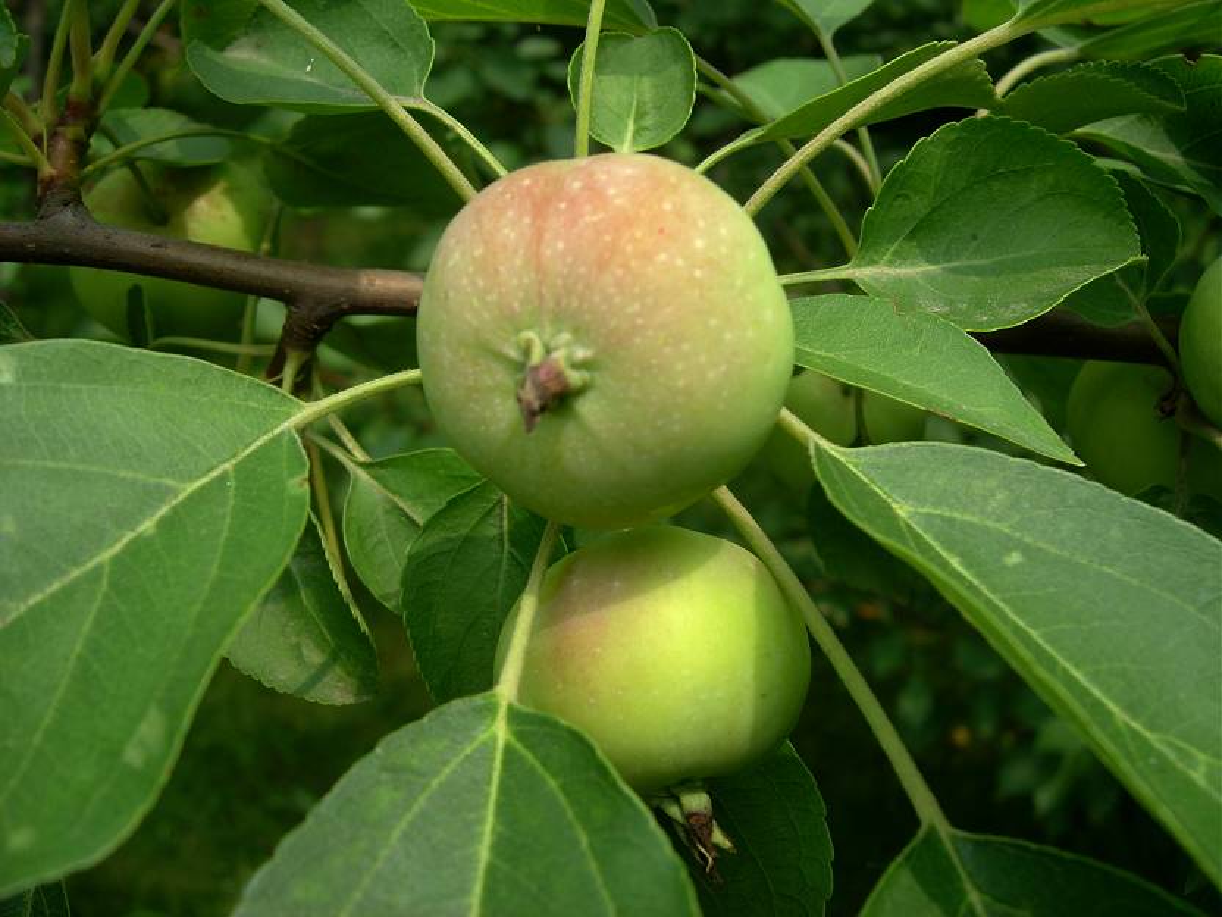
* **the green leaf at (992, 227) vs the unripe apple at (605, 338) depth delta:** 2.8 in
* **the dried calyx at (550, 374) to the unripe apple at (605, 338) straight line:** 0.4 in
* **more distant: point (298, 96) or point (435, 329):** Point (298, 96)
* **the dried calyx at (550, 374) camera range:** 9.7 in
